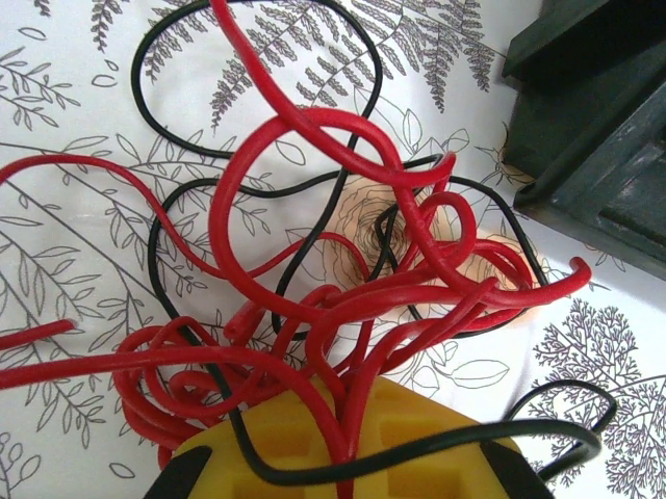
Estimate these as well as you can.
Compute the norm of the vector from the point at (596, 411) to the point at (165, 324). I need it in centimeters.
13.7 cm
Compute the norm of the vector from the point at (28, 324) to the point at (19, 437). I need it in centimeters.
2.3 cm
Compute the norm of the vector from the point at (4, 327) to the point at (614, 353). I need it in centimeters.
17.5 cm
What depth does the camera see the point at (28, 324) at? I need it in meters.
0.085 m
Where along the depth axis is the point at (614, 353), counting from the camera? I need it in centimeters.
13.9 cm
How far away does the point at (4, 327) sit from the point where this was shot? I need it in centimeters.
8.4 cm
